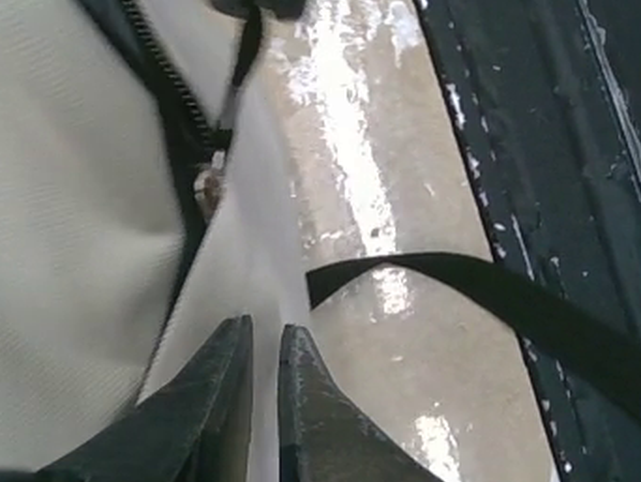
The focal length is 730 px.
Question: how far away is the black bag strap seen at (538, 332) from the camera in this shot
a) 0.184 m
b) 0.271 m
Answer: b)

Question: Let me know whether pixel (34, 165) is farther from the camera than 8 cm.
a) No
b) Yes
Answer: b)

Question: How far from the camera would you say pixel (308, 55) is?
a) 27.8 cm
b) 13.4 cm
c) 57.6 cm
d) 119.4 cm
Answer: a)

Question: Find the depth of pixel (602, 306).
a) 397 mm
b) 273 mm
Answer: b)

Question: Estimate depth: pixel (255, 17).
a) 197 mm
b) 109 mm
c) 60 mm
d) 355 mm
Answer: b)

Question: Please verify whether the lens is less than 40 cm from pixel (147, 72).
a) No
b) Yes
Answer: b)

